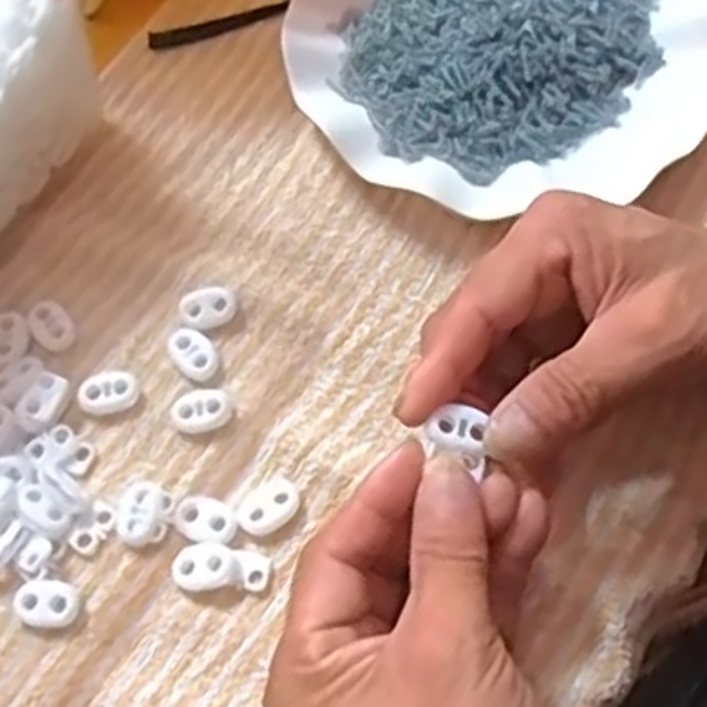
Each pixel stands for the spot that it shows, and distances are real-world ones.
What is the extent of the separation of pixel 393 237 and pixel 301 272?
4.0 cm

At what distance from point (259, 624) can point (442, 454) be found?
0.304 ft

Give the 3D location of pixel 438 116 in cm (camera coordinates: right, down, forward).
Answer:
(3.4, -9.5, 40.7)

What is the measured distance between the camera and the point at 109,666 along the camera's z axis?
0.349 metres

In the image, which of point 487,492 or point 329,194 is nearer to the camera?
point 487,492

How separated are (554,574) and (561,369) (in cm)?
7.7

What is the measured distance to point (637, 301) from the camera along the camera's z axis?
0.307 m

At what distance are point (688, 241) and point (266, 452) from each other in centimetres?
16.4

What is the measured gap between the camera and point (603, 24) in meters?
0.422

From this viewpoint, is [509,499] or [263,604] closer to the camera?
[509,499]

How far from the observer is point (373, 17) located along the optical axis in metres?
0.435

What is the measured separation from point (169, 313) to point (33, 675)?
0.137 m

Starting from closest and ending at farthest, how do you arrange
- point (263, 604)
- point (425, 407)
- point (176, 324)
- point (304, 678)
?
point (304, 678), point (425, 407), point (263, 604), point (176, 324)

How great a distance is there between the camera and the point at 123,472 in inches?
14.86

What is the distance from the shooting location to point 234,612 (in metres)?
0.354

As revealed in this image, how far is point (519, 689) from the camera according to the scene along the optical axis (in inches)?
10.75

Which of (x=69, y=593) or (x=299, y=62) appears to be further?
(x=299, y=62)

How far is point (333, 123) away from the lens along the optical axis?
0.413m

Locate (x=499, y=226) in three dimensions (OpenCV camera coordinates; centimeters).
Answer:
(5.6, -4.9, 38.9)

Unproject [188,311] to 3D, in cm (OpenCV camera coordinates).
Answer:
(-6.3, -1.6, 39.5)

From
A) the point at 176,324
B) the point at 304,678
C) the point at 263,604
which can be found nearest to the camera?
the point at 304,678

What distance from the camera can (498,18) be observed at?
415mm

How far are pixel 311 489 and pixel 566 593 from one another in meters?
0.095
